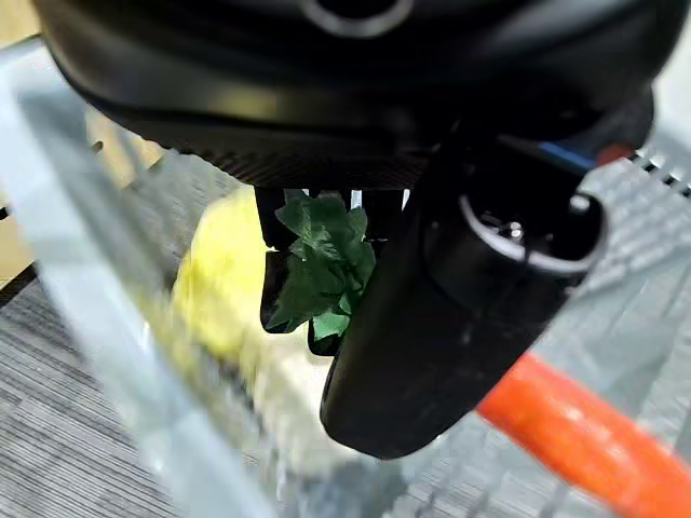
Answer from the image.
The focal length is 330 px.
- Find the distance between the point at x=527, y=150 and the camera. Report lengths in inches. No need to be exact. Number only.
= 2
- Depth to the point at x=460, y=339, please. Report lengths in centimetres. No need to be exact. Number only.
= 7
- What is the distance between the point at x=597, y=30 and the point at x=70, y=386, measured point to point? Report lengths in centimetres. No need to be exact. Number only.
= 74
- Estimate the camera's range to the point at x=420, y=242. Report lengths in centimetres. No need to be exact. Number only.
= 6
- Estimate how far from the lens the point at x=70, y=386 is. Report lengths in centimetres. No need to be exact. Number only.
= 53
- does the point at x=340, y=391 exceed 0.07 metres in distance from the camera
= yes
